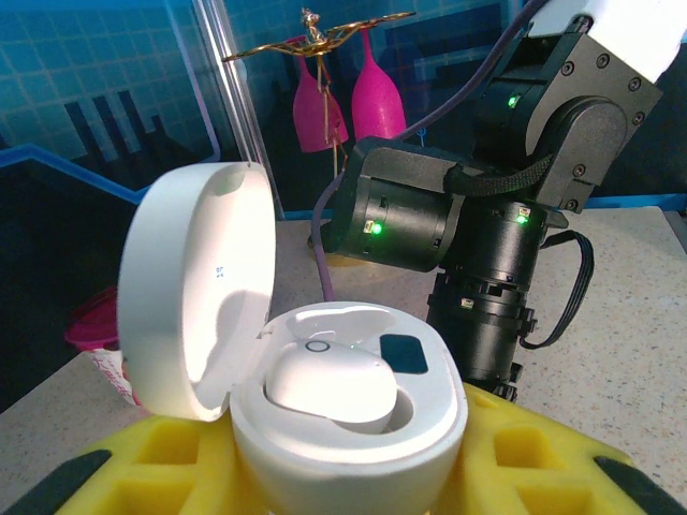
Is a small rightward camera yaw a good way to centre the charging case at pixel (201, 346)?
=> no
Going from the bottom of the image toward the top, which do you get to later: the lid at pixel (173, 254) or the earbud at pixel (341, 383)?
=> the lid
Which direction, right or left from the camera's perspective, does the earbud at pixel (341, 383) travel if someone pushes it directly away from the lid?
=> right
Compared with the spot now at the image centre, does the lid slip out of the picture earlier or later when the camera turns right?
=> earlier
